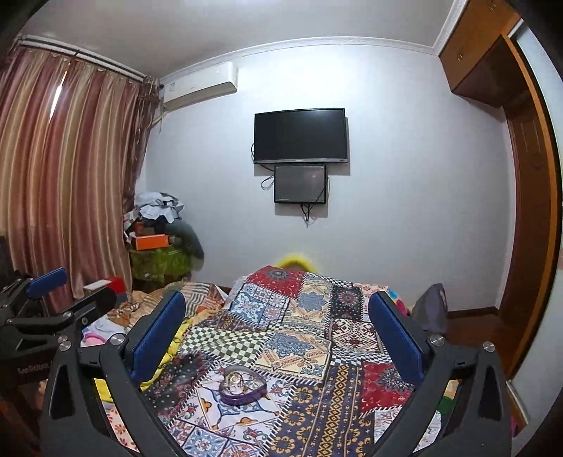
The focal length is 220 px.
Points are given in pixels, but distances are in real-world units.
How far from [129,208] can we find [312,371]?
2.25 meters

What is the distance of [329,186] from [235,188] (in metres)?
0.77

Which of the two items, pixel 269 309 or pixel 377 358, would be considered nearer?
pixel 377 358

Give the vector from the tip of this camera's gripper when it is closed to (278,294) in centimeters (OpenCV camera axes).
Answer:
(1.5, 23.1, 77.9)

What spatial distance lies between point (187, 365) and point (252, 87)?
2.02m

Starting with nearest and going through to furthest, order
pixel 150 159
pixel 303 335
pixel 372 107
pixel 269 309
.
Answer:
pixel 303 335 → pixel 269 309 → pixel 372 107 → pixel 150 159

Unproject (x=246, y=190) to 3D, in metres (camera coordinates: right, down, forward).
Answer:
(-0.234, -0.348, 1.767)

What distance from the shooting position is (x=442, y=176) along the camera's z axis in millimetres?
1289

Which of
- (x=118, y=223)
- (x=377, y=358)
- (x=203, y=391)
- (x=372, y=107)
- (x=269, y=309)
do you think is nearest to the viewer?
(x=203, y=391)

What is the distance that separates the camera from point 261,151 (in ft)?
5.30

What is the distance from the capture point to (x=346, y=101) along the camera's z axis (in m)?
1.43

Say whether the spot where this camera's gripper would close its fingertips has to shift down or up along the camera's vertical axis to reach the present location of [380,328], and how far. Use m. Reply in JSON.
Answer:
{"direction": "down", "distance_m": 0.018}

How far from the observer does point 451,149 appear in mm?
1228

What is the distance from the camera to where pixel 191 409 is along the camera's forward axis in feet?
0.98

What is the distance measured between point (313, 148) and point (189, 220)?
50.74 inches

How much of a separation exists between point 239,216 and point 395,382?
5.416 ft

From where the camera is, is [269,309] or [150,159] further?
[150,159]

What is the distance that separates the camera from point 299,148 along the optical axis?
1.53 m

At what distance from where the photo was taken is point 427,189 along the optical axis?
1.35m

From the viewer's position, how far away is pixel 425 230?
1390 mm

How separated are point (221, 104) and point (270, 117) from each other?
56.9 centimetres

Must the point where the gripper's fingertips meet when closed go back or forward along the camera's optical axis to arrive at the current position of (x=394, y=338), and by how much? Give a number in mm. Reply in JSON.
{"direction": "back", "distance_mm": 41}

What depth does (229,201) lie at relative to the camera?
1.82 m

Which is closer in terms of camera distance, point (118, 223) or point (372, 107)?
point (372, 107)

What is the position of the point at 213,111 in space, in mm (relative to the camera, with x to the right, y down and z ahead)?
(-574, -1138, 1765)

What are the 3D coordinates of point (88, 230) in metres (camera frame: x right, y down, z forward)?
(-1.597, -0.020, 1.360)

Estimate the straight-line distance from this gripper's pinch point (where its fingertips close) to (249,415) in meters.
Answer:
0.36
